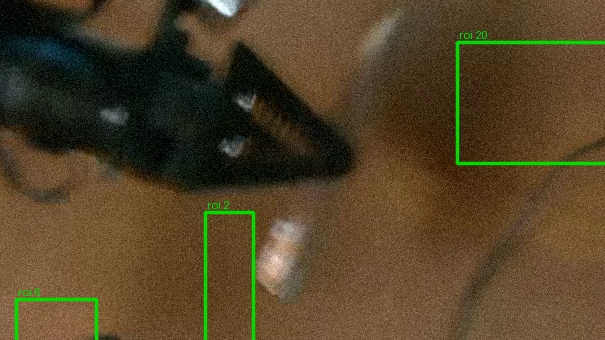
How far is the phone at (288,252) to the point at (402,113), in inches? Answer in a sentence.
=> The Euclidean distance from the phone at (288,252) to the point at (402,113) measures 9.9 inches.
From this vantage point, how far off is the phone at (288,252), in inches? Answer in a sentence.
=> The phone at (288,252) has a depth from the camera of 10.7 inches.
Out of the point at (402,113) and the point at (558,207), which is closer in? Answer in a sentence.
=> In the depth comparison of the point at (402,113) and the point at (558,207), the closer one is the point at (558,207).
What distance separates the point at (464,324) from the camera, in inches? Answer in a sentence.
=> Measured from the camera, the point at (464,324) is 14.7 inches away.
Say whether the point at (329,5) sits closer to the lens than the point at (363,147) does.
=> nope
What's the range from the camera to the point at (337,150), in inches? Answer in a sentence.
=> The point at (337,150) lies at roughly 9.7 inches from the camera.
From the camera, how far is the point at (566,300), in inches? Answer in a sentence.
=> In camera coordinates, the point at (566,300) has a depth of 13.5 inches.
